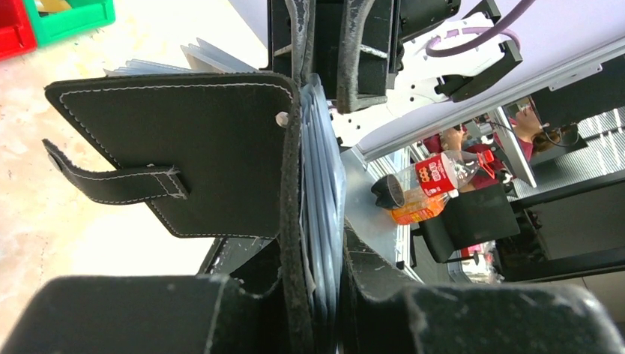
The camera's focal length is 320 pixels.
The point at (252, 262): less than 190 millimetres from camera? Yes.
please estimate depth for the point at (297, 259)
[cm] 7.2 centimetres.
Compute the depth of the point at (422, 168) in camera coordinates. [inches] 34.2 inches.
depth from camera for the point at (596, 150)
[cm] 400.3 centimetres.
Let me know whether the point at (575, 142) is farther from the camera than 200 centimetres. Yes.
